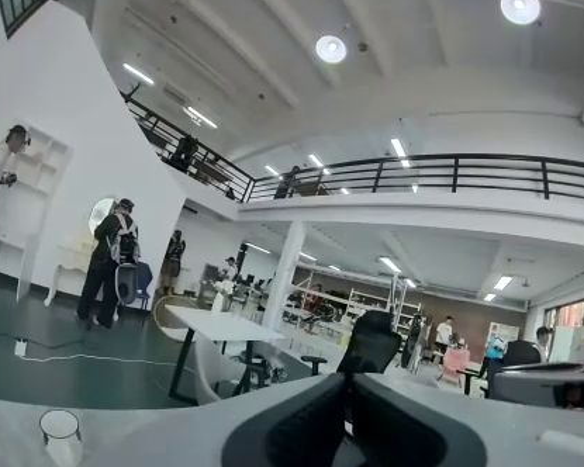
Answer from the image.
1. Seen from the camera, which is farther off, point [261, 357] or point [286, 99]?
Point [286, 99].
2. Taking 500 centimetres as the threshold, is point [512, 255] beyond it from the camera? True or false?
False.
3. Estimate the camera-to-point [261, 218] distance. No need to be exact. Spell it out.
Five hundred nineteen centimetres.
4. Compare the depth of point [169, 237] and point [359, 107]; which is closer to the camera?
Point [169, 237].
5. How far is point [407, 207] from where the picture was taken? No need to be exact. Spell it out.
Two hundred seventy-three centimetres.
